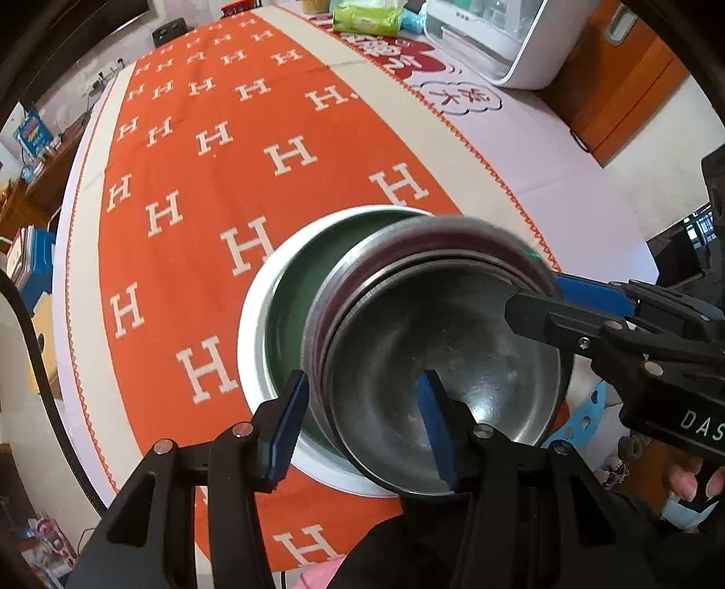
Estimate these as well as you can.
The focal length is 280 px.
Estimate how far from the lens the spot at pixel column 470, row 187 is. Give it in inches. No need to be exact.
10 in

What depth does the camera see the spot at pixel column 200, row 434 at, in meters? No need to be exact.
0.18 m

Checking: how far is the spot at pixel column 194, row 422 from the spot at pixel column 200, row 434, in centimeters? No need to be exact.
1 cm

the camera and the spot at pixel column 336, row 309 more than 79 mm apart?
Yes

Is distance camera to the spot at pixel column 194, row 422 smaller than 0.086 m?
No

